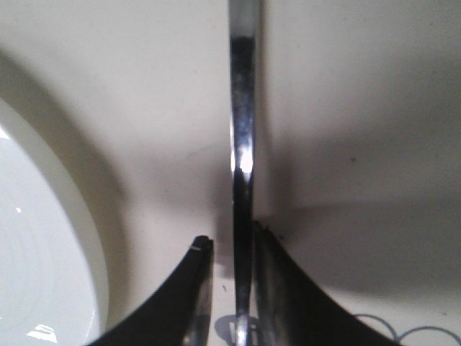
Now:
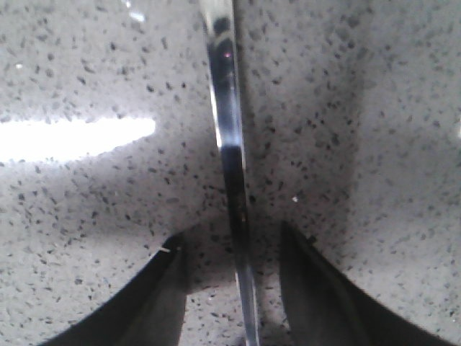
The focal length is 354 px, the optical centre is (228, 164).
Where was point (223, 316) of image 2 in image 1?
out of view
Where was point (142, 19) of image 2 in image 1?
out of view
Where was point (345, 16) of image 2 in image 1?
out of view
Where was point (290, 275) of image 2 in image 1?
on the gripper
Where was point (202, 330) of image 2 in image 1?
out of view
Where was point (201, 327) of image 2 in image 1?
out of view
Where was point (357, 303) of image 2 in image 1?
on the gripper
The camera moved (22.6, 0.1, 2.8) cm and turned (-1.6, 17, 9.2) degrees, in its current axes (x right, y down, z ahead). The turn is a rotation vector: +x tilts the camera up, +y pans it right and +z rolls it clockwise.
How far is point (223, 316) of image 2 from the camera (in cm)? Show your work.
Same point in image 1: out of view, so can't triangulate
Estimated depth ≈ 13.4 cm
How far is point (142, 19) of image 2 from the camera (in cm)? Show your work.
Same point in image 1: out of view, so can't triangulate
Estimated depth ≈ 9.7 cm
